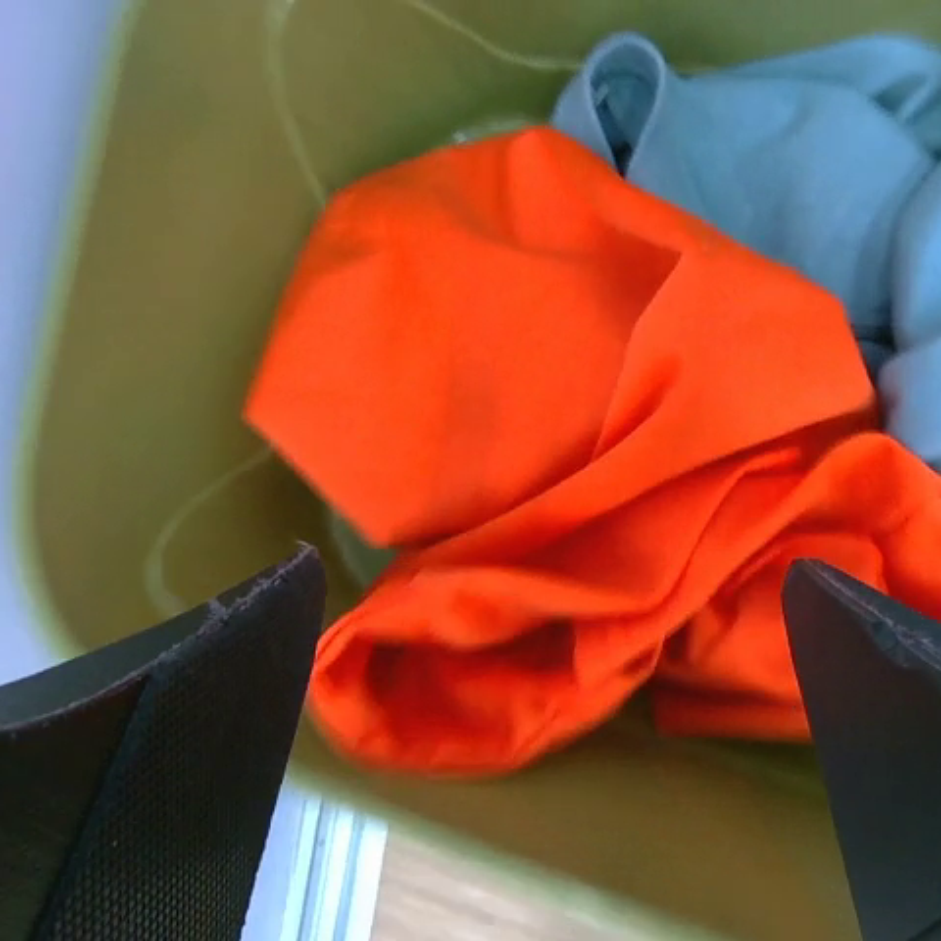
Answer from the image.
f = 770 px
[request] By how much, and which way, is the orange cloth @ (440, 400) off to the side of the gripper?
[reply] Maybe 1.7 inches to the left.
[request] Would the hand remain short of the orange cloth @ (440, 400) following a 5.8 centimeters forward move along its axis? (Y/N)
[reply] Y
